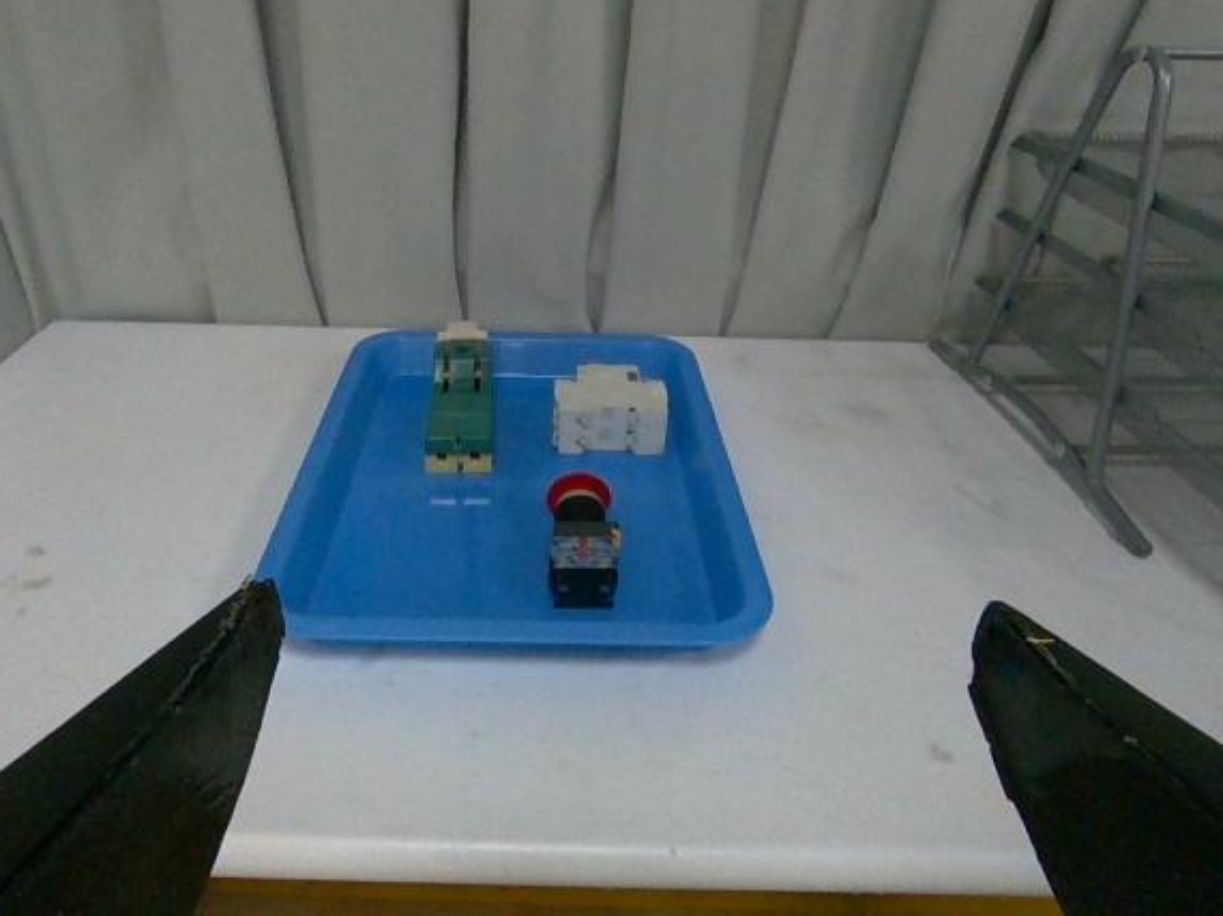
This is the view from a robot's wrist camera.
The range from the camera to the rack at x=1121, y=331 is 48.6 cm.
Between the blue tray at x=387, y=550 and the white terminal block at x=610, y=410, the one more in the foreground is the blue tray.
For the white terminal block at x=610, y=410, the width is 7.5 cm.
